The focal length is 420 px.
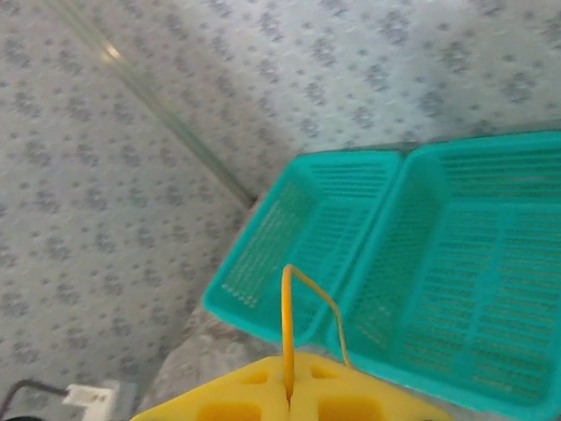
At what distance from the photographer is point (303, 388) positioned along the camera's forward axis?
74mm

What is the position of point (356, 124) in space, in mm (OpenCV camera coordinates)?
(129, -145, 709)

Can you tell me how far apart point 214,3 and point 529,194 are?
536 millimetres

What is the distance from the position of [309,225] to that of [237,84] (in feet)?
0.997

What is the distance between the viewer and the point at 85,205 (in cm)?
80.6

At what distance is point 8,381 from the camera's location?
70.9 cm

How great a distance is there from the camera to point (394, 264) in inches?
23.71

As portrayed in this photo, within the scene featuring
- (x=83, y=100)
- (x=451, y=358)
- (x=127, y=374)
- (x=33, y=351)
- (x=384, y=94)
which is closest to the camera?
(x=451, y=358)

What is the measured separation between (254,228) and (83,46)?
47.9cm

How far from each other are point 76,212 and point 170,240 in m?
0.209

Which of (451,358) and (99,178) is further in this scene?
(99,178)

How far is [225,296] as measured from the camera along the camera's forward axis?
0.742 metres

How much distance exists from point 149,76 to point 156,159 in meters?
0.171

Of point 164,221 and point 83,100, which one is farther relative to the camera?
point 164,221

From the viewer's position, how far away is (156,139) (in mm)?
916

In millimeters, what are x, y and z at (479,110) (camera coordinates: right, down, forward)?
(276, -139, 578)

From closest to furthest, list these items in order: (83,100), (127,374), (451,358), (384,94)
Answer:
1. (451,358)
2. (384,94)
3. (83,100)
4. (127,374)

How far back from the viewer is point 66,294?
0.778m

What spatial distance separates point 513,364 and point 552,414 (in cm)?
14.2

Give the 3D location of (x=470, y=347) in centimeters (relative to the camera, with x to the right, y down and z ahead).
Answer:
(23.7, 17.1, 51.7)

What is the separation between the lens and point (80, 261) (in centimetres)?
79.8

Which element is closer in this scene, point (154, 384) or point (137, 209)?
point (154, 384)

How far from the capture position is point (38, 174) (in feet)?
2.454
